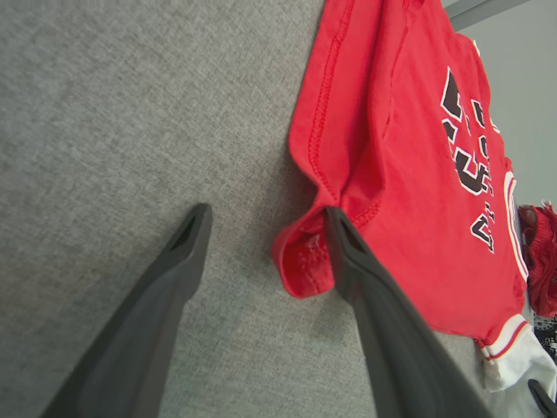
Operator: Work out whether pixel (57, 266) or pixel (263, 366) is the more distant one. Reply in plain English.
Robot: Pixel (263, 366) lies farther out.
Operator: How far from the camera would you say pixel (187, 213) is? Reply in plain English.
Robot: It's about 4 inches away.
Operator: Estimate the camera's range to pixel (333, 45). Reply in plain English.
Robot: The depth is 5 inches.
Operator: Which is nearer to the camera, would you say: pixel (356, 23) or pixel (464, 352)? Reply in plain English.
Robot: Pixel (356, 23) is in front.
